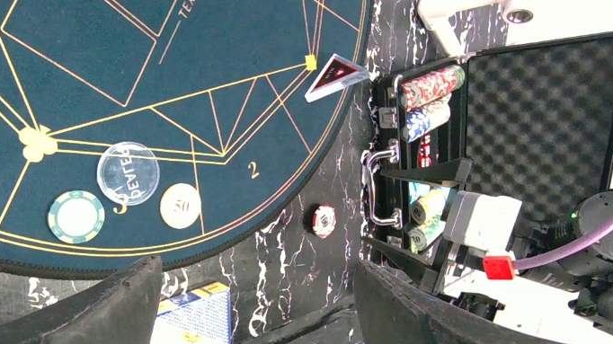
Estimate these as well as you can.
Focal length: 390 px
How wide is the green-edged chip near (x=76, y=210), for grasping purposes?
3.9 cm
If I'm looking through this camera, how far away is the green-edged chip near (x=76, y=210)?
28.5 cm
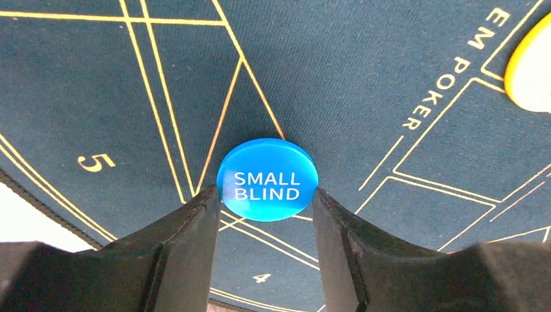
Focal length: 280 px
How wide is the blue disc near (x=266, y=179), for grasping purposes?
5.0 cm
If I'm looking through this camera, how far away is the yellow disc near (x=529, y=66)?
11.5 cm
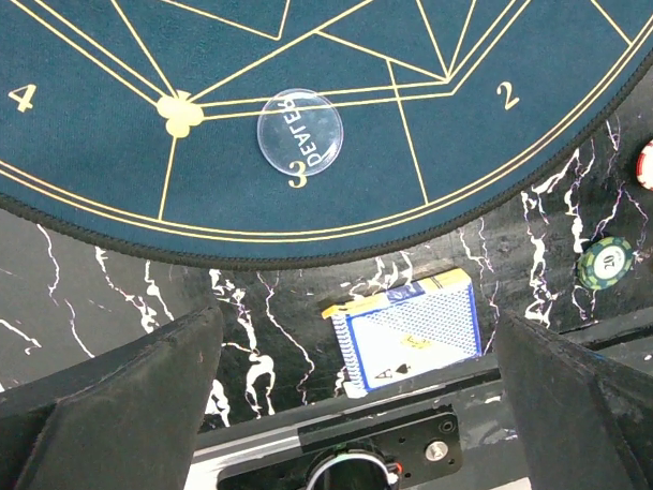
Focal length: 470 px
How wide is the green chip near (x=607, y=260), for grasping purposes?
4.5 cm
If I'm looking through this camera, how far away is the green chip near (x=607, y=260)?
35.3 cm
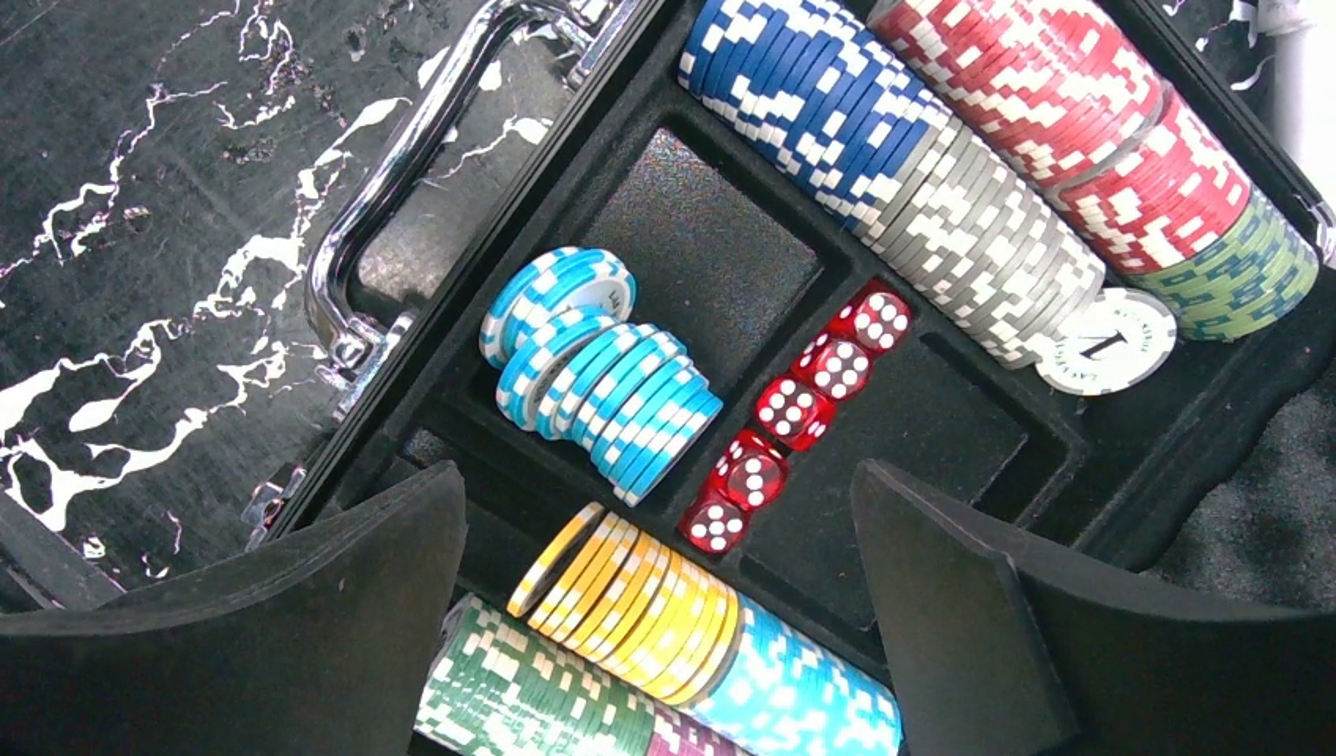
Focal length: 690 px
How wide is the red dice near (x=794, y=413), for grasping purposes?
2.2 cm
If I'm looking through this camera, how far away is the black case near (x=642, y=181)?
19.6 cm
